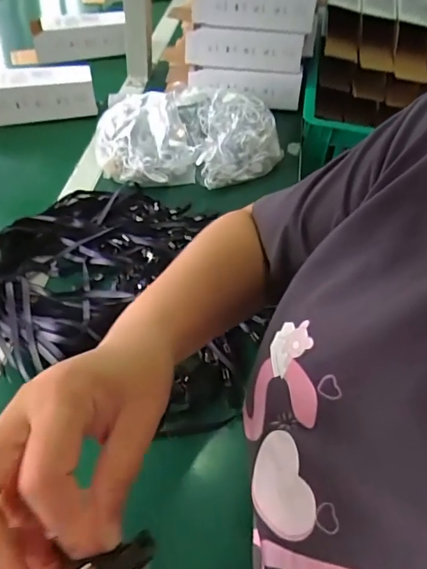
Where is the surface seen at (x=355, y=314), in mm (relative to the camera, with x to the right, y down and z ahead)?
(79, 17, 257)

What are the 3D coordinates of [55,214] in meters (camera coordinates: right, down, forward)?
(-0.207, -0.093, 0.592)

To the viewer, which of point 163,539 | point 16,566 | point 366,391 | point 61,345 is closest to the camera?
point 16,566

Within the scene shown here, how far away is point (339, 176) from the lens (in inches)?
12.55

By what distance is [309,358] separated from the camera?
267 millimetres

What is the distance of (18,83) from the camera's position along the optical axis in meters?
0.711

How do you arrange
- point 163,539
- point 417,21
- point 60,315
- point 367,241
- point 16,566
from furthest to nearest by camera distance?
point 417,21 > point 60,315 > point 163,539 > point 367,241 > point 16,566

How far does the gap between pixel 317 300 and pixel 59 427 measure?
0.171 metres

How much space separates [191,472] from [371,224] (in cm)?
29.4

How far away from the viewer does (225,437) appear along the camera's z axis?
443 mm

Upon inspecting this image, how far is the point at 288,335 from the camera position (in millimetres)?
290

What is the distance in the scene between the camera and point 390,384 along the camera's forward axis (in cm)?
22.8

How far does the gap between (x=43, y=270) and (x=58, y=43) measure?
57.9 cm

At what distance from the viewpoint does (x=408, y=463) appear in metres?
0.210

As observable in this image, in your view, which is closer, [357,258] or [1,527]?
[1,527]

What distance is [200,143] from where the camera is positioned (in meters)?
0.687

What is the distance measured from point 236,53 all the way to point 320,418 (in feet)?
2.156

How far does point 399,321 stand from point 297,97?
0.674 m

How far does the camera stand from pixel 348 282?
0.897 feet

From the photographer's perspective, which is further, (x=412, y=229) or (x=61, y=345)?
(x=61, y=345)

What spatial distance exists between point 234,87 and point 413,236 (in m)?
0.591

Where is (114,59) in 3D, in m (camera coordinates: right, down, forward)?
(-0.205, -0.465, 0.934)

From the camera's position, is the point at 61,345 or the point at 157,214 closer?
the point at 61,345
